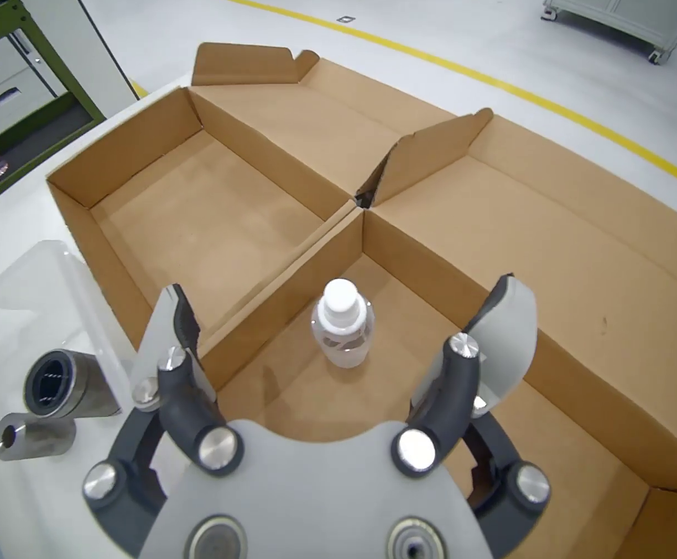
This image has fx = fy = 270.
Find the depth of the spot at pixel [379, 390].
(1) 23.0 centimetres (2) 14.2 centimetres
(1)
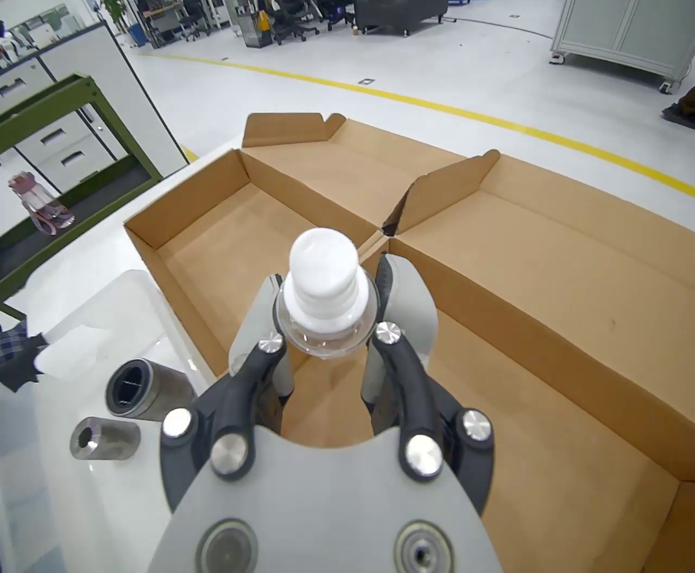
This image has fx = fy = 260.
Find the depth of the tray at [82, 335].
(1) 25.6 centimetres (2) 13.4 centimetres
(1)
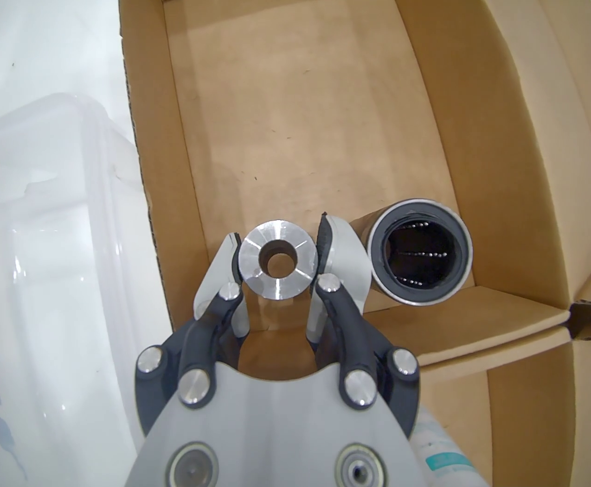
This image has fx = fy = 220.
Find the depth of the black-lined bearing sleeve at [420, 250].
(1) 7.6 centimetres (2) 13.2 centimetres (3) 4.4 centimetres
(2)
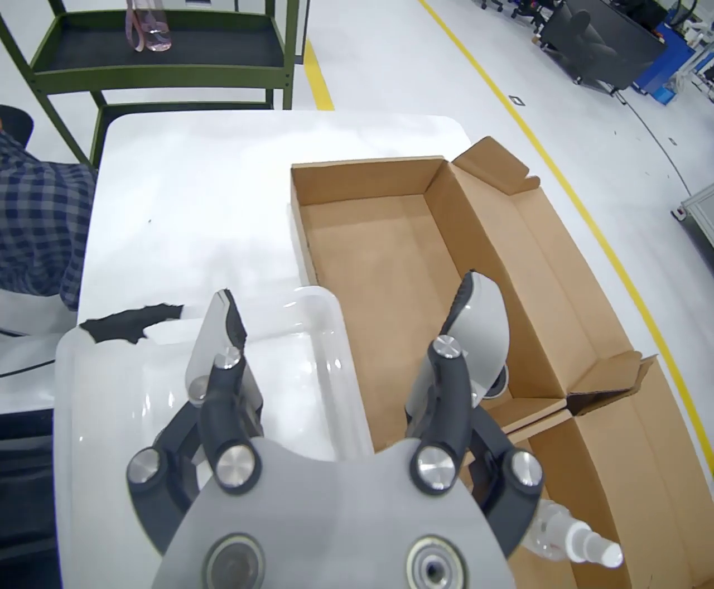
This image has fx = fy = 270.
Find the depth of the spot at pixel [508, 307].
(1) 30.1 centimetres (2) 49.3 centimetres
(1)
